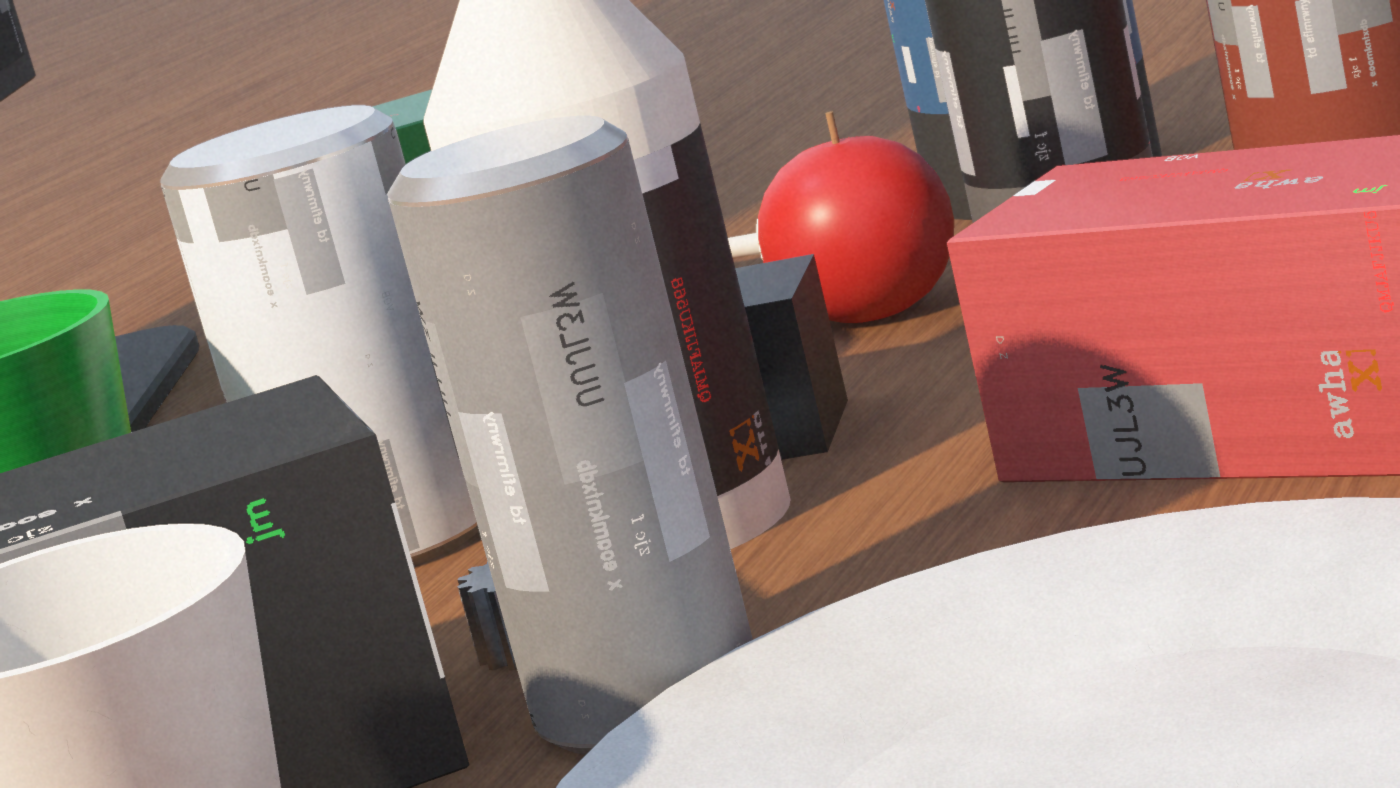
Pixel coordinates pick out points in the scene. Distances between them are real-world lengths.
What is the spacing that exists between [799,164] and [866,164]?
0.024 m

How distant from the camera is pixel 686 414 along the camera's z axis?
59.6 centimetres

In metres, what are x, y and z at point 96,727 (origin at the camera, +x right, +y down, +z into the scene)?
(-0.108, 0.060, 0.492)

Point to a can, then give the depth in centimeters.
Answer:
[571,417], 57.7 centimeters

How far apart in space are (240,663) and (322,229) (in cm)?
24.0

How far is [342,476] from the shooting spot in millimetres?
595

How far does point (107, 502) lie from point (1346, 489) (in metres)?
0.288

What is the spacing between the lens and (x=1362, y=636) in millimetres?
558

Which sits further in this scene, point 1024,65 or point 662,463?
point 1024,65

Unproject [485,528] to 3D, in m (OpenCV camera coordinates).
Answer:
(-0.047, 0.029, 0.599)

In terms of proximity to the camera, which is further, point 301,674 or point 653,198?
point 653,198

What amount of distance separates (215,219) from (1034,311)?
0.220m

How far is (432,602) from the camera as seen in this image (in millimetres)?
732

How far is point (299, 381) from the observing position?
2.143ft

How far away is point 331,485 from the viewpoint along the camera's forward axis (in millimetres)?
594

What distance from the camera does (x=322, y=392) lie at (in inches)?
25.11

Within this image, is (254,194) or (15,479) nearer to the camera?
(15,479)

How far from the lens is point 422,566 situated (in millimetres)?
763
